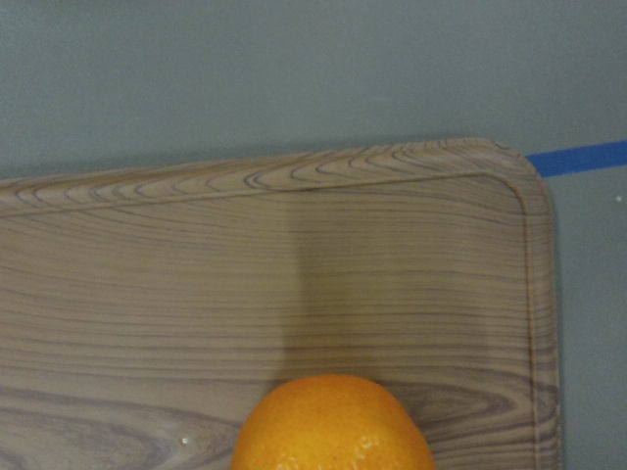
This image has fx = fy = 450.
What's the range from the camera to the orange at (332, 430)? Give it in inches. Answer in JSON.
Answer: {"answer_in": 5.4}
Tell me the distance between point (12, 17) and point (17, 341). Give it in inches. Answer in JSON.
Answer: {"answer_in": 4.9}
